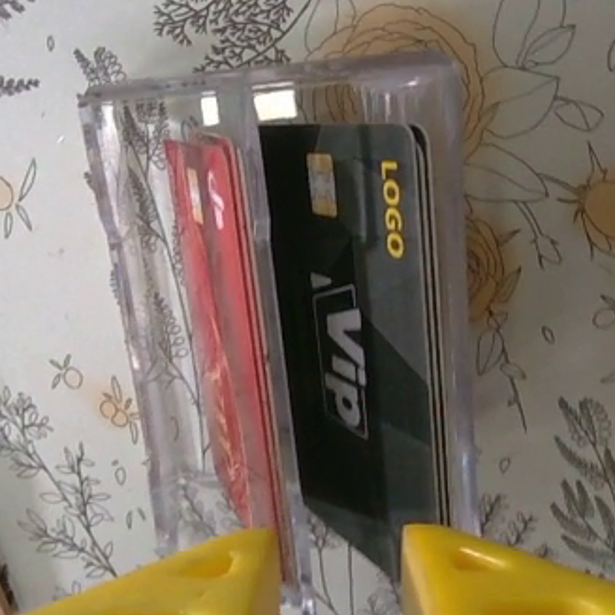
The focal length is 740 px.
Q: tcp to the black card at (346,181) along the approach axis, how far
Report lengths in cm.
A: 4.8
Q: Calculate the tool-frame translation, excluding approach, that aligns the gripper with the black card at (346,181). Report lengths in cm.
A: right: 0.2 / up: 3.5
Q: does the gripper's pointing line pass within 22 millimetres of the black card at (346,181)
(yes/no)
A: no
